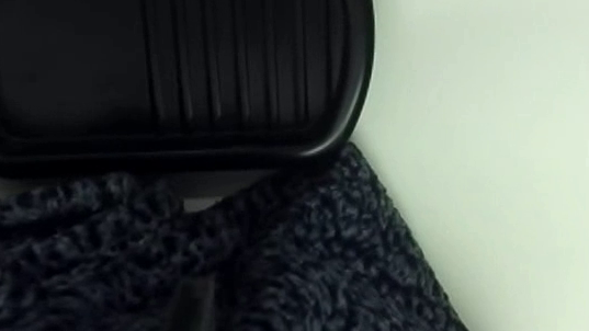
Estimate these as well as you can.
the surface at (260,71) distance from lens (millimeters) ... 485
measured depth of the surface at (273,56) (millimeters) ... 483
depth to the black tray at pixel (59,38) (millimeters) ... 483
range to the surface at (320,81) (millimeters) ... 484
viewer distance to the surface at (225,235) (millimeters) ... 441
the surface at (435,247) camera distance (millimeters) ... 519
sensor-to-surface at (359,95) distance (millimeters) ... 462
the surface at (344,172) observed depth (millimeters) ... 479
